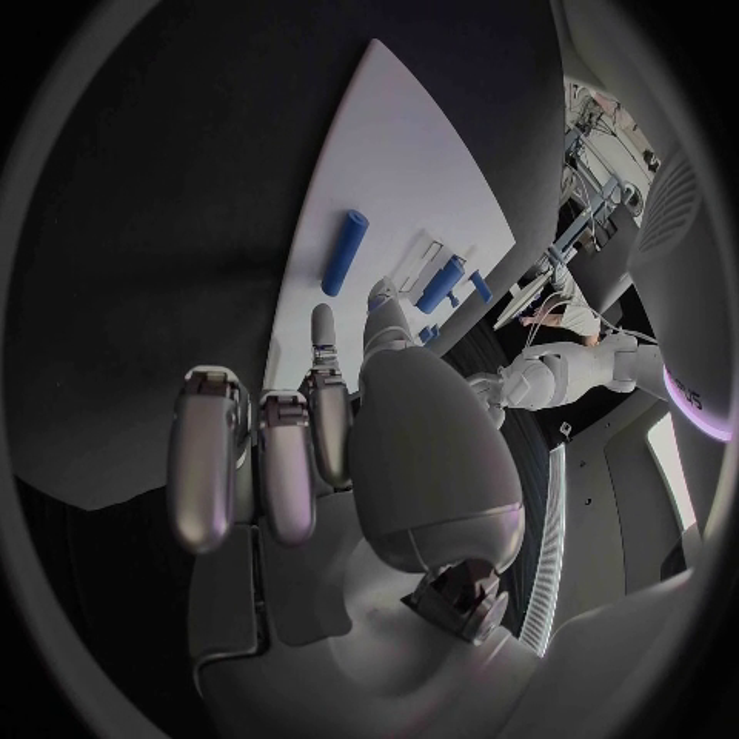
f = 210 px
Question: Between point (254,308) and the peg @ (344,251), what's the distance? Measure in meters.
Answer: 0.073 meters

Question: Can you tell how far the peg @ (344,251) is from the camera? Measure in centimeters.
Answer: 12.0 centimeters

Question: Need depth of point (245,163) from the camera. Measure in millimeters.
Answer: 67 millimeters

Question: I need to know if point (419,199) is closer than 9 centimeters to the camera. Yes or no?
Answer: no

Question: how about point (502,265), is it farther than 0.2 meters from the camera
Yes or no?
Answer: yes

